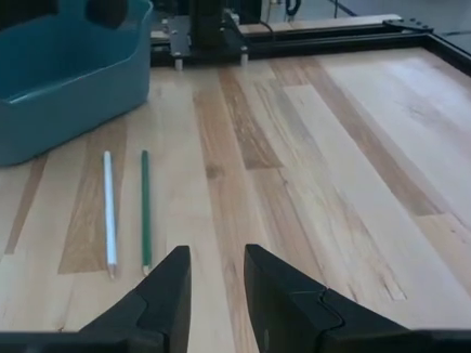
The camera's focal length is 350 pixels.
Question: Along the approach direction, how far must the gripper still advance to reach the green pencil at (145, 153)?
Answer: 298 millimetres

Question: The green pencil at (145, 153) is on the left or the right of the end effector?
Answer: left

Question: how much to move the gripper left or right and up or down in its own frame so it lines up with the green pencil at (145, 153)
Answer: 56 millimetres to the left; 39 millimetres down

